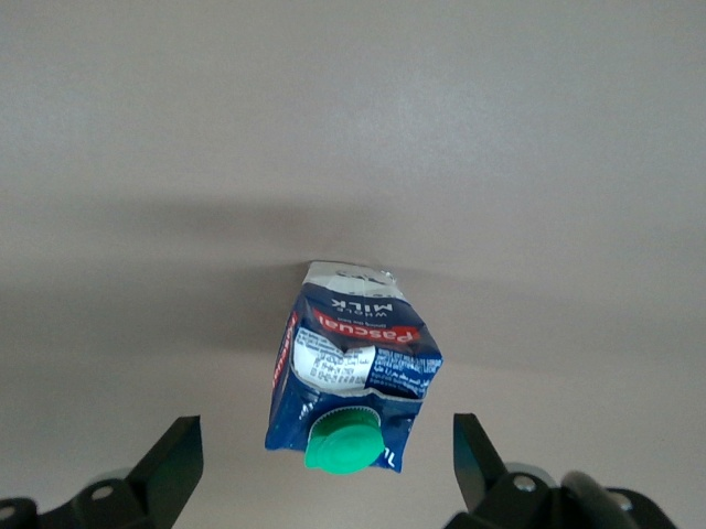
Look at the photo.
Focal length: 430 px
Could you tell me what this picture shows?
A small dark blue milk carton with a green cap sits on a plain pale surface, with the two black fingers of an open gripper at the lower edge of the view.
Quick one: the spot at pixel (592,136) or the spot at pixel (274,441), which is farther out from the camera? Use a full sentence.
Measured from the camera, the farther of the spot at pixel (274,441) and the spot at pixel (592,136) is the spot at pixel (592,136).
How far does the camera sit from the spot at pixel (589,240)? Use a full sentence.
Along the camera's viewing axis, the spot at pixel (589,240) is 14.7 inches out.
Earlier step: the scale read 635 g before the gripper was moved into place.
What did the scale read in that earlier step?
The scale read 635 g.
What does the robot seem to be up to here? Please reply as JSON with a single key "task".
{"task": "approaching a small carton, probably to pick it up"}
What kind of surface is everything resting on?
It is a plain, smooth, pale grey surface.
